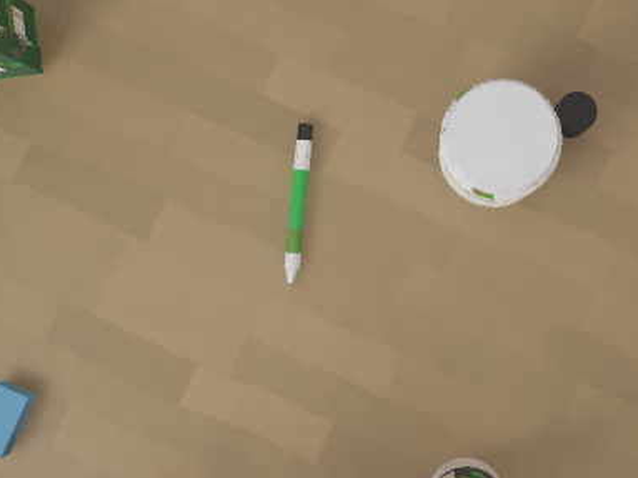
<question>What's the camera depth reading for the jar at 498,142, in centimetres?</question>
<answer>77.4</answer>
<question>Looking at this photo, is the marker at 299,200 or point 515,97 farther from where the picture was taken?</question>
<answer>marker at 299,200</answer>
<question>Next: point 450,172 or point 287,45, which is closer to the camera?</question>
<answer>point 450,172</answer>
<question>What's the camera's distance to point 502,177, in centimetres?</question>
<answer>77.3</answer>
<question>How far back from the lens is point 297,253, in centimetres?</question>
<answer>91.6</answer>
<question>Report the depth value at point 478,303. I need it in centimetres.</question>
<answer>91.1</answer>
